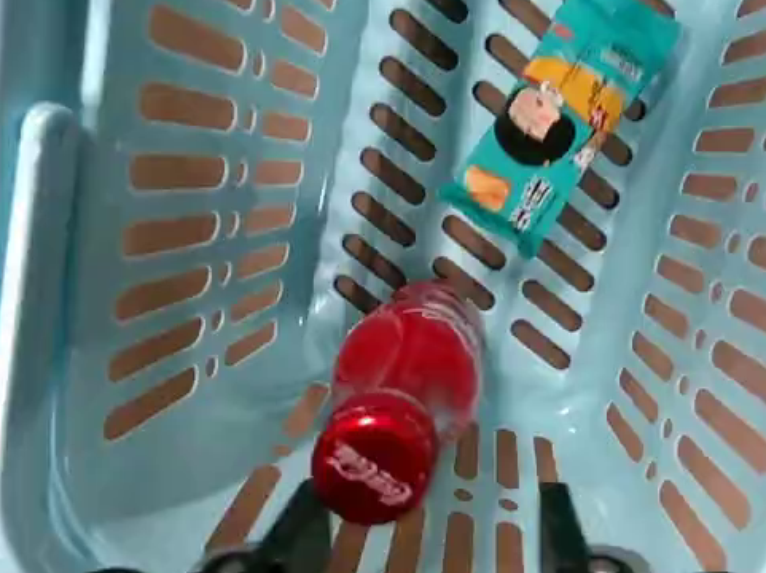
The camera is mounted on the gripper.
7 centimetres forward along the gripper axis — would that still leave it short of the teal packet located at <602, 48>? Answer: yes
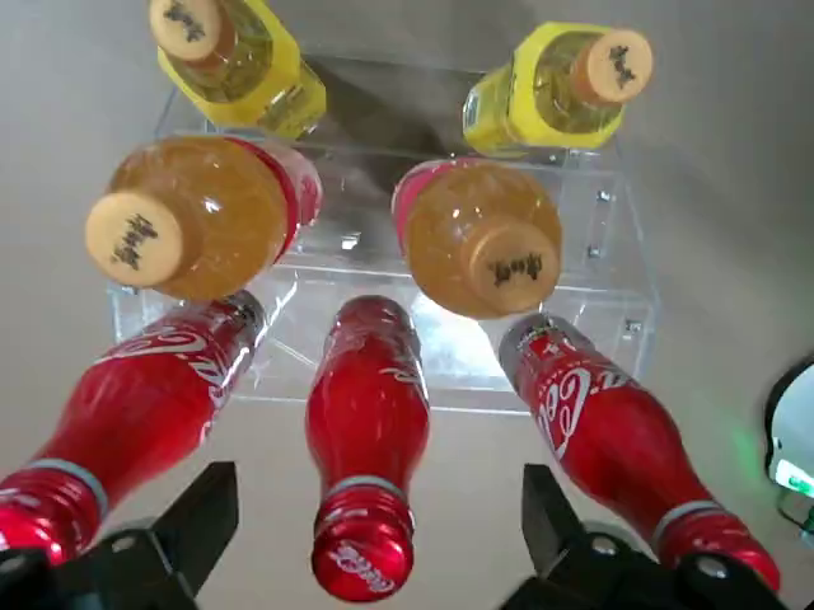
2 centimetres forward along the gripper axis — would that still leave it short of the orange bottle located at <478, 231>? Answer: no
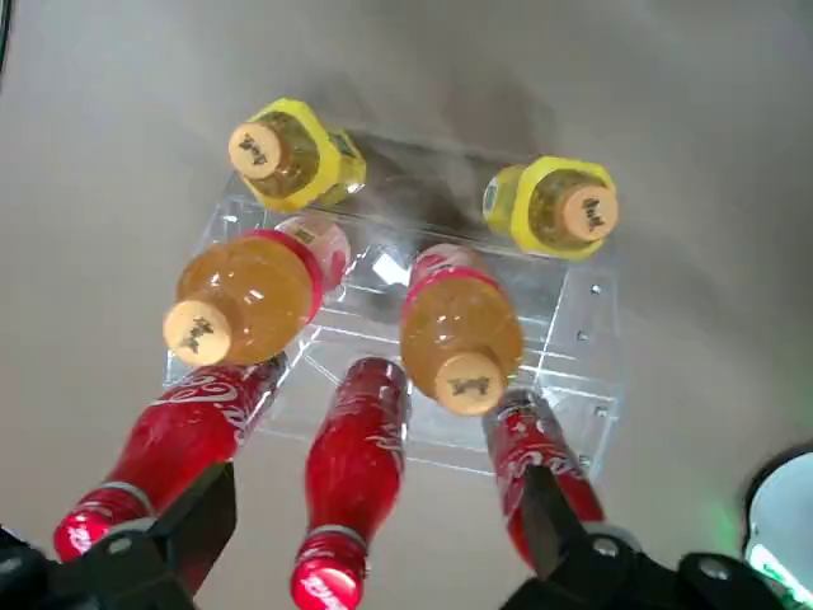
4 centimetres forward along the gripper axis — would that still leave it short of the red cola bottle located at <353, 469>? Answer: yes
